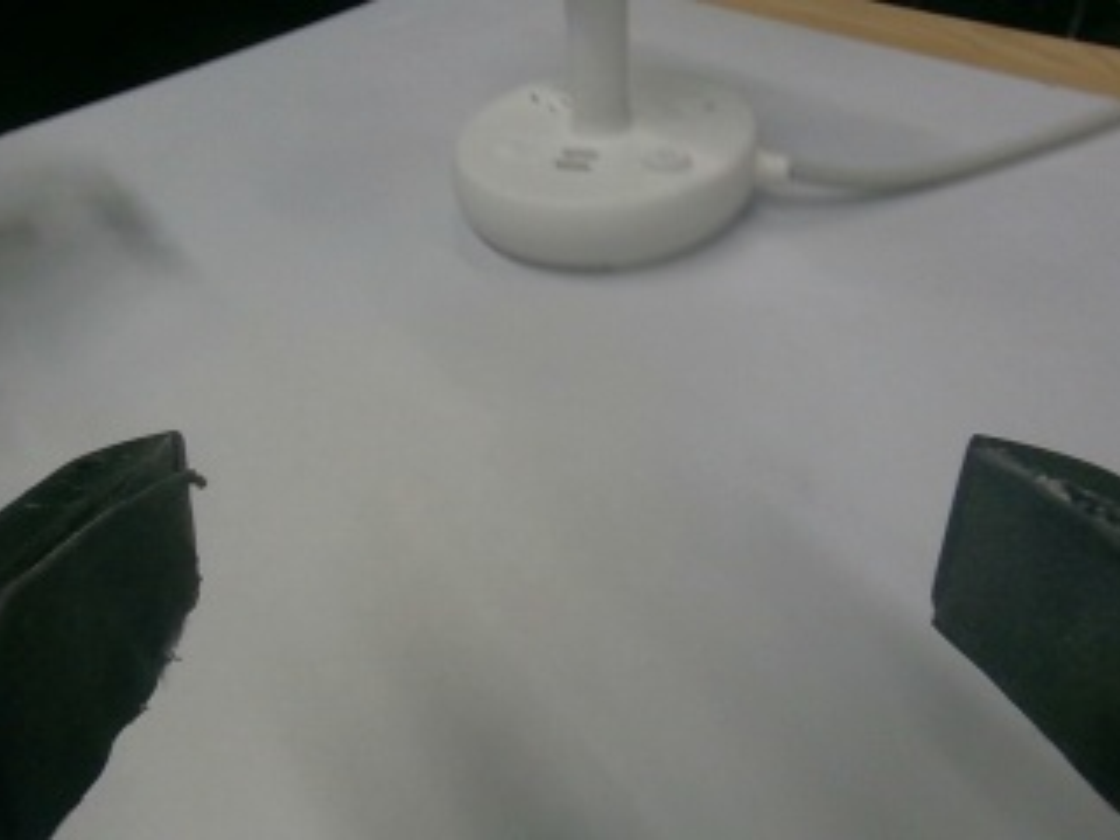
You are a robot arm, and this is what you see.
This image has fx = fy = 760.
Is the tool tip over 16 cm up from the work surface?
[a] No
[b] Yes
a

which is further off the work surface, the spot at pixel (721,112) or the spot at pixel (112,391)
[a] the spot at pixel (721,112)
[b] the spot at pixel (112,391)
a

